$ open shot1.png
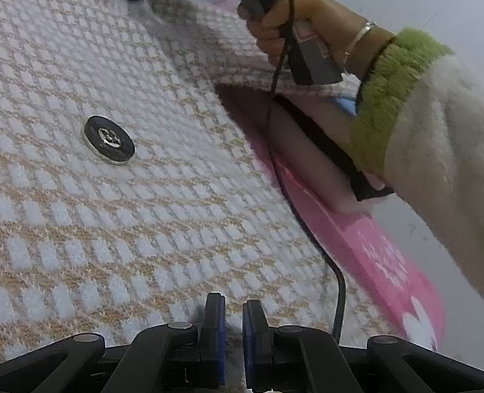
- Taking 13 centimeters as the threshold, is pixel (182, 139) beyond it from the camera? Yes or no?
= yes
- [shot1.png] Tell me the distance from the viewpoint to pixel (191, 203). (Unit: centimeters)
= 20.4
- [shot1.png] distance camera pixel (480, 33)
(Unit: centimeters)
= 114.2
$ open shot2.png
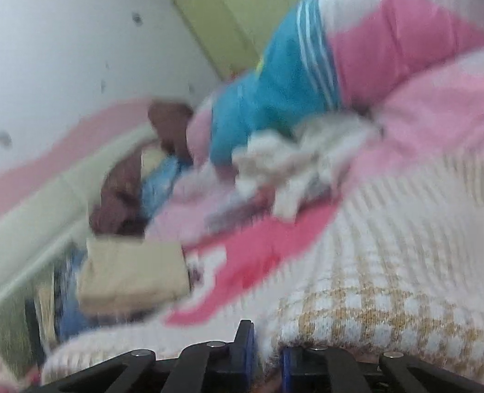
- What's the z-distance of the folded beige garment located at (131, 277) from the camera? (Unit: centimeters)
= 66.9
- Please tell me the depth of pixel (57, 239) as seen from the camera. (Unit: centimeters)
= 110.2
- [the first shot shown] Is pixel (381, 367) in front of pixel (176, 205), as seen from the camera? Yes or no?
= yes
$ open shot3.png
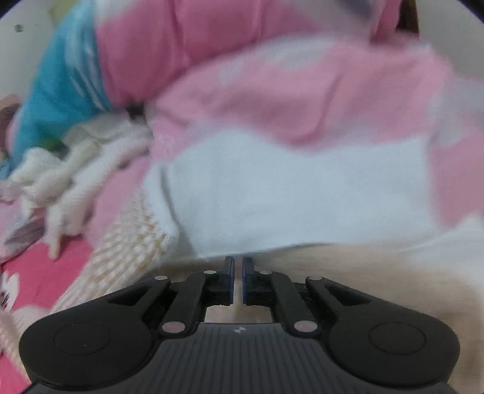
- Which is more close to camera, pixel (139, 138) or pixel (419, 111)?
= pixel (419, 111)
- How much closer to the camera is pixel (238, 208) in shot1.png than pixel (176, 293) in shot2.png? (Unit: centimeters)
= 41.8
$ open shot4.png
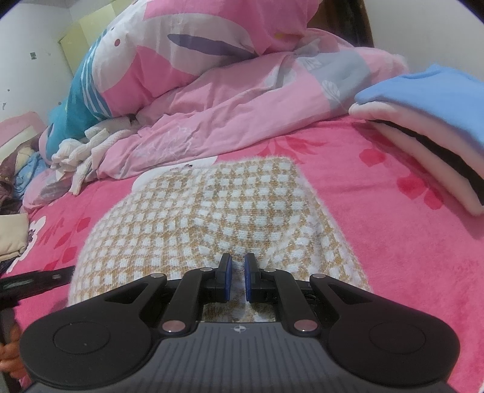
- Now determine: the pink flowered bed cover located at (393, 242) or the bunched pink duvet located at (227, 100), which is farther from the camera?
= bunched pink duvet
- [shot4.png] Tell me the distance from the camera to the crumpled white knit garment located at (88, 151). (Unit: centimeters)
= 56.5
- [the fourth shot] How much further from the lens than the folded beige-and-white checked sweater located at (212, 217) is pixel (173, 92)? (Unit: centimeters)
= 36.5
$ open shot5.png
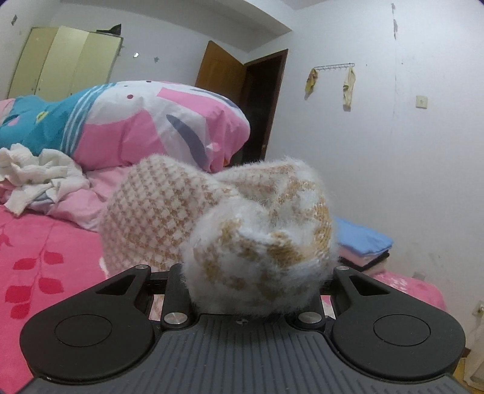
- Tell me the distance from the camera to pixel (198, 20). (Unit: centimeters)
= 205.7
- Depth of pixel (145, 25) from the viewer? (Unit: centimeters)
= 181.3
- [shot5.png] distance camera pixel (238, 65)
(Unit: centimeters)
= 246.5
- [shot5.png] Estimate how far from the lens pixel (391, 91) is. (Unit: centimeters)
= 118.9
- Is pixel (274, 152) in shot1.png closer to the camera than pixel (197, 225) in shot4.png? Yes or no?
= no
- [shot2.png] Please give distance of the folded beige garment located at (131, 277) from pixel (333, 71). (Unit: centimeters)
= 61.2
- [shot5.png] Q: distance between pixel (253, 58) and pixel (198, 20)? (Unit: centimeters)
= 87.3
